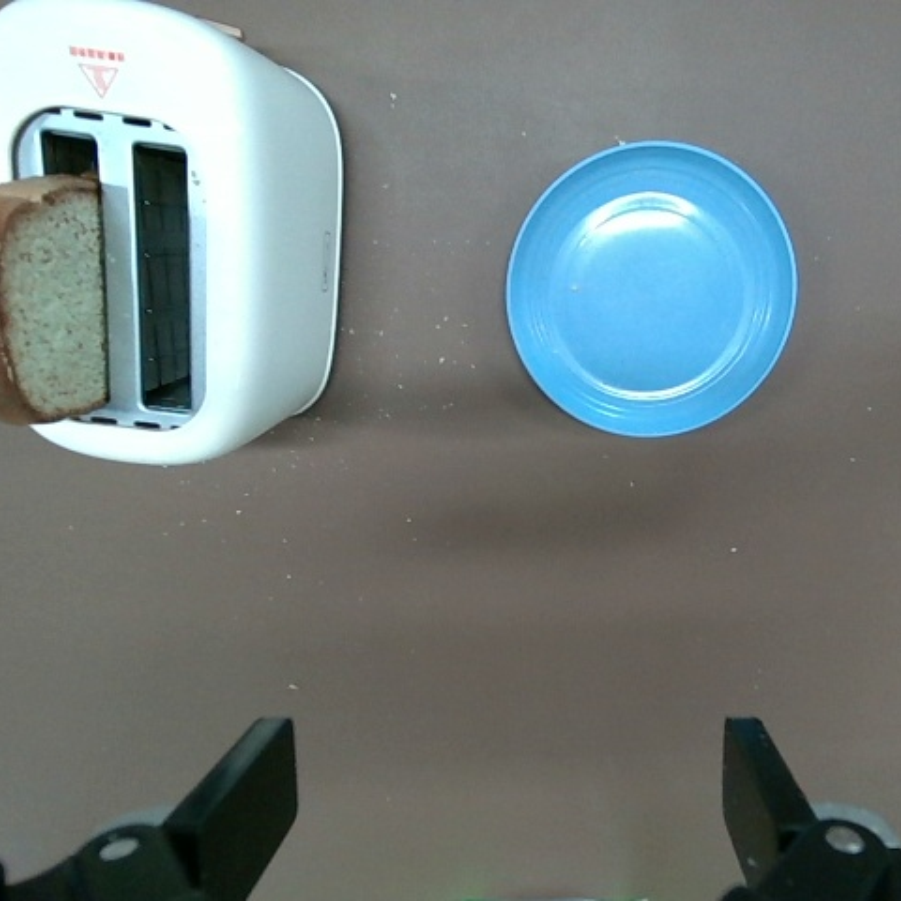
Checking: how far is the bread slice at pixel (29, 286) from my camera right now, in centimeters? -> The camera sees the bread slice at pixel (29, 286) at a depth of 30.3 cm.
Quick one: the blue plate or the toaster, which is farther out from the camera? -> For the toaster versus the blue plate, the deeper object is the blue plate.
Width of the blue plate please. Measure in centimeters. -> The span of the blue plate from edge to edge is 19.8 cm.
